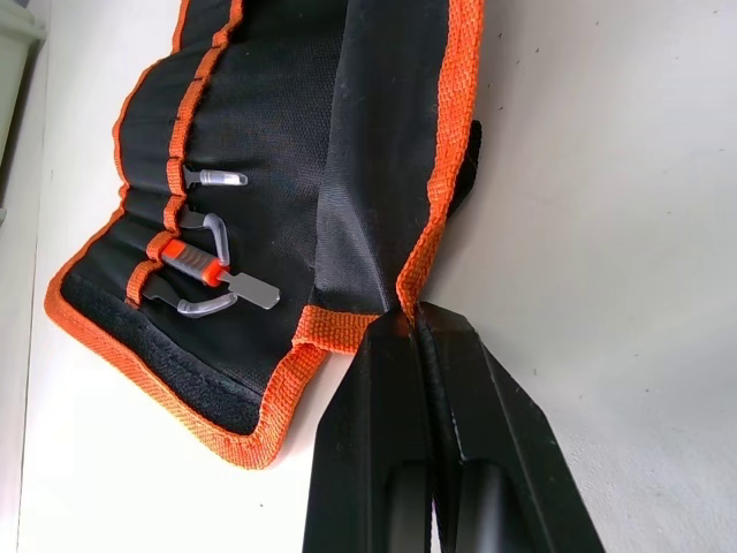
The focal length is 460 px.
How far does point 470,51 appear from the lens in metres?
0.098

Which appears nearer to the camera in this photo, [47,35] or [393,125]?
[393,125]

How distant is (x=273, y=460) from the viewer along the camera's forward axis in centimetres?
11.2

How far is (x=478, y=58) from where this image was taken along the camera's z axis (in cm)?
10.8

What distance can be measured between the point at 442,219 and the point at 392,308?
0.022m

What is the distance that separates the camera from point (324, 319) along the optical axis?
0.357ft

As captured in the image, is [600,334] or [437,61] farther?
[437,61]

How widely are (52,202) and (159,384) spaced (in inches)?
8.04

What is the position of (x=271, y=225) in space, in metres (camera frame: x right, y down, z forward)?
(-0.029, -0.015, 0.137)

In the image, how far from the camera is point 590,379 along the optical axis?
0.260 feet

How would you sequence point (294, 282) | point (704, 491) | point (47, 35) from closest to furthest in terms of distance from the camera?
point (704, 491) < point (294, 282) < point (47, 35)

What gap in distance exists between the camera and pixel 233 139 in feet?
0.500

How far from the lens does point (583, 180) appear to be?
0.290ft

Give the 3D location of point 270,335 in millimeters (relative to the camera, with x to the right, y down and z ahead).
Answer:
(-27, 17, 125)

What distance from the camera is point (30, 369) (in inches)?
9.41

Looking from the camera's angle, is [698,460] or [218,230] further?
[218,230]

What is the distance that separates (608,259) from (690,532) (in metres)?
0.044

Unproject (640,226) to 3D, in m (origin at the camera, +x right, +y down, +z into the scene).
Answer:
(0.049, -0.009, 0.081)

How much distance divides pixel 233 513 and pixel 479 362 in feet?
0.282

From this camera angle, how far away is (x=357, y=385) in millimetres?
69

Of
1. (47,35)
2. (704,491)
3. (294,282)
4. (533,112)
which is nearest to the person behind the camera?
(704,491)

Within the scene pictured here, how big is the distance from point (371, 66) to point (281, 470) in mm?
102

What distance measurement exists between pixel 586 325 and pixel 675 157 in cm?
3.4
